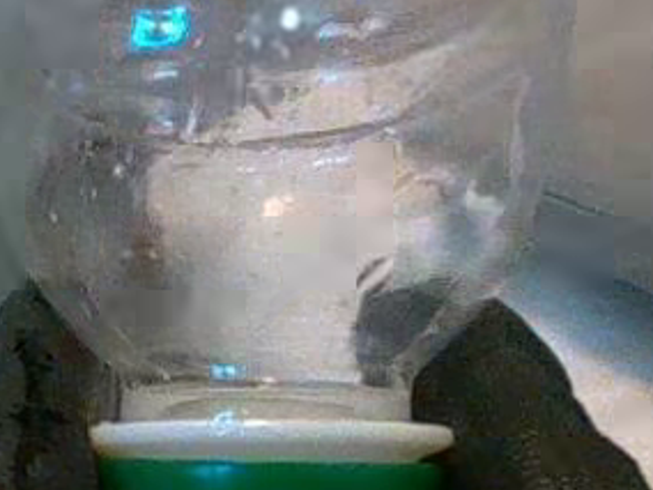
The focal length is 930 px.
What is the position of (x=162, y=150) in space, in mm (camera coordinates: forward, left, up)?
(79, 14, 8)

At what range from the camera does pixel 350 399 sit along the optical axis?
0.246 feet

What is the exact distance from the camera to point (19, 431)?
67 millimetres

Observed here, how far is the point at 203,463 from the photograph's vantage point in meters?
0.07

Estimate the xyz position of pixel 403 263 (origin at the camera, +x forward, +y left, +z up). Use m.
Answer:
(0.079, -0.006, -0.001)

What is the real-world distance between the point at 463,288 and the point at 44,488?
3.8 cm

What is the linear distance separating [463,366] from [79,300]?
33mm

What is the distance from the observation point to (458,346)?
0.08 metres

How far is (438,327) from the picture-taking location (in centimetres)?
8.0

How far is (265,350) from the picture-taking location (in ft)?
0.25

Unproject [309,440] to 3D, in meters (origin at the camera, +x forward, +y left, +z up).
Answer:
(0.068, 0.001, -0.014)

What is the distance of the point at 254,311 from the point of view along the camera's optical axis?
0.08 m

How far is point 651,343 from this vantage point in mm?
349

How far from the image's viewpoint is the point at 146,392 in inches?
2.94
